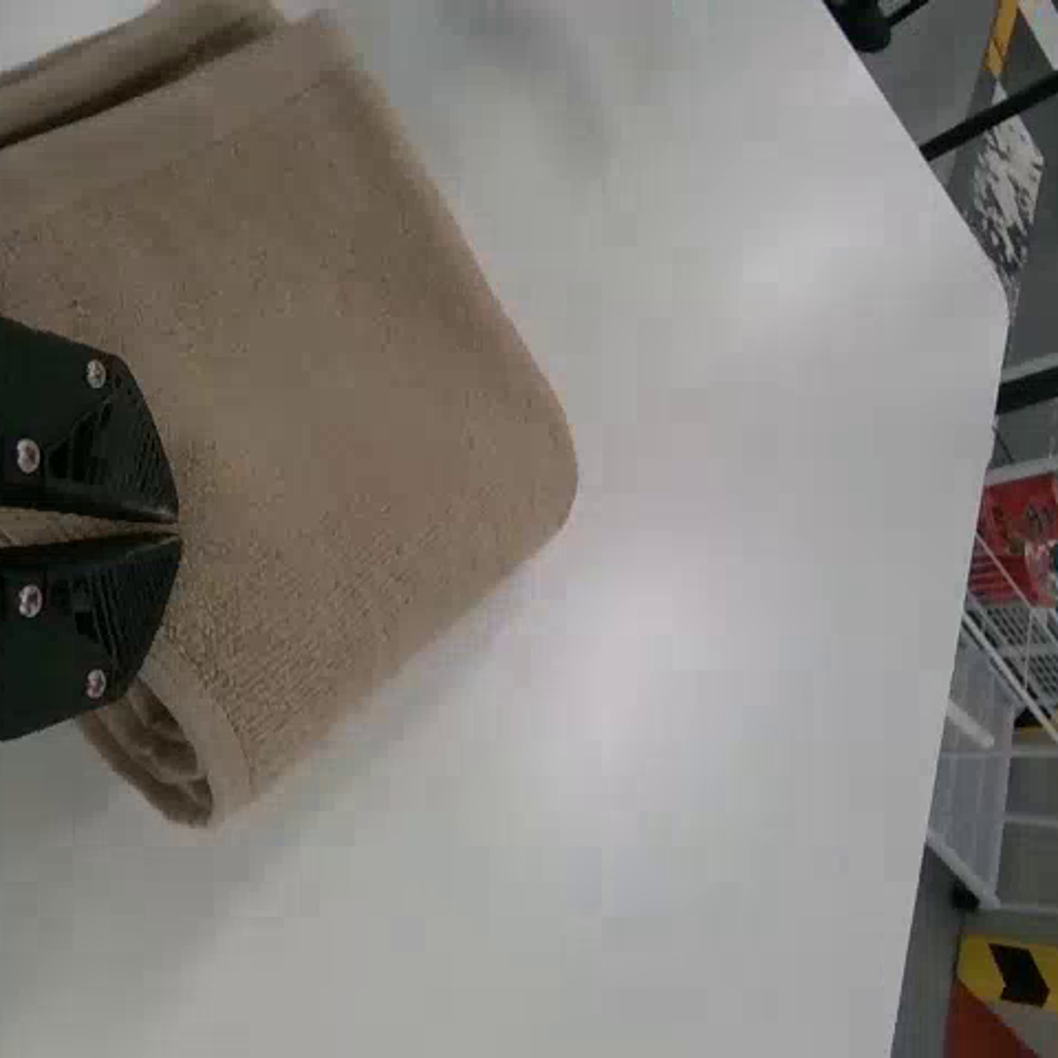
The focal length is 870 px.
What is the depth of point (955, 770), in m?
1.883
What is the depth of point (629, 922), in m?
0.334
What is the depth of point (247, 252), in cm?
25.6
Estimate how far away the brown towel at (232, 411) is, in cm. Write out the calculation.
Real size ≈ 17.6 cm
Endpoints: (67, 124), (384, 676)
Size in the image = √((384 - 67)² + (676 - 124)²) = 637 px
Depth = focal length × real size / size in the image = 870 × 17.6 / 637 = 24.0 cm
